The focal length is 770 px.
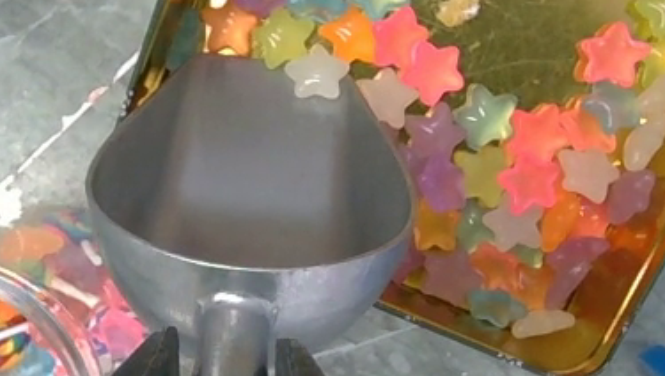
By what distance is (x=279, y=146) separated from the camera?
24.1 cm

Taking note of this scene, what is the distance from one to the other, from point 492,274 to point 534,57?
76 mm

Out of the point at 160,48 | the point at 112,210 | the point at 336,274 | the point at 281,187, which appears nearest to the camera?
the point at 336,274

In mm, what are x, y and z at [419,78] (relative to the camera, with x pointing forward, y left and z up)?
(275, -29, 37)

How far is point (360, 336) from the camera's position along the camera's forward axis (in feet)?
0.978

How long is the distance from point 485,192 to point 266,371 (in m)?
0.156

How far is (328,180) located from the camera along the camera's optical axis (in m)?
0.232

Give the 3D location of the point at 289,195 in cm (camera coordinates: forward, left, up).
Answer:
(22.4, 1.3, -0.3)

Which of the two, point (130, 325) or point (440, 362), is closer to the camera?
point (130, 325)

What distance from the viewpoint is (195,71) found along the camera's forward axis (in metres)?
0.254

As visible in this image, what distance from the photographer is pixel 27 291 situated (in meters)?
0.203

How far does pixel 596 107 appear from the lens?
0.904 feet

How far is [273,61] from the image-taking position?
0.885 ft

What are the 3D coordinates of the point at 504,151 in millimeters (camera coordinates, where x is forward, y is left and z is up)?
(276, -59, 12)

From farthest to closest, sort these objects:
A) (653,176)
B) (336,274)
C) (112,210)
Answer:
1. (653,176)
2. (112,210)
3. (336,274)

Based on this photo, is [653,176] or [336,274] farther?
[653,176]

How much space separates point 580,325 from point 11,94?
0.721ft

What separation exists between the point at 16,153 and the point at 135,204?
0.370 feet

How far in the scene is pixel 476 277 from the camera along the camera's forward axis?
278 millimetres

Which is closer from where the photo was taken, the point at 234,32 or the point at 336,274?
the point at 336,274

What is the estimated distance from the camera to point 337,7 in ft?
0.889

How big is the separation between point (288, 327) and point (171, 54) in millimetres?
132

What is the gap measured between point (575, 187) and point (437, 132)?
51mm
